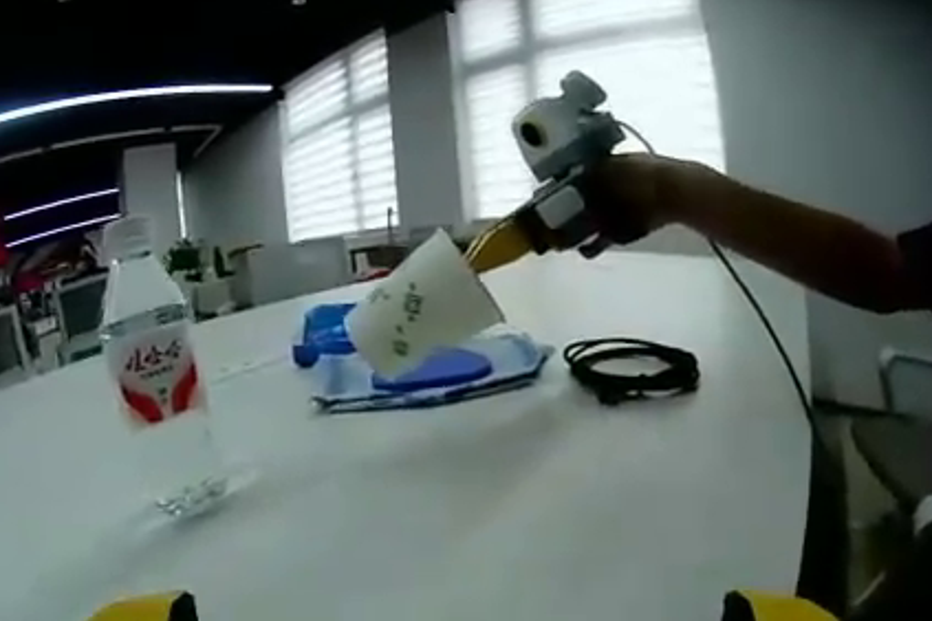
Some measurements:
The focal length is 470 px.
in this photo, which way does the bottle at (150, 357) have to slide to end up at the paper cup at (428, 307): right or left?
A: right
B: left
A: right
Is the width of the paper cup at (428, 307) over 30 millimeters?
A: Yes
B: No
A: Yes
